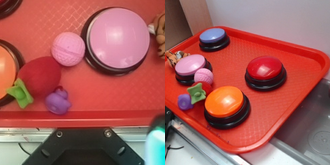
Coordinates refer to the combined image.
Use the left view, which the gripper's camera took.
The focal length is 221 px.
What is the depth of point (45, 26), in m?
0.291
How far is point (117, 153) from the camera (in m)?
0.263
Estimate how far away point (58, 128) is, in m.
0.270
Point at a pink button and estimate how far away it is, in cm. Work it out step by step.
Location: (118, 39)
Opposite edges: (97, 15), (141, 60)
Span in pixels = sqrt((141 - 97)^2 + (60 - 15)^2) = 63 px
Actual span ≈ 7.3 cm
Distance = focal length * actual span / span in pixels = 221 * 7.3 / 63 = 25.6 cm
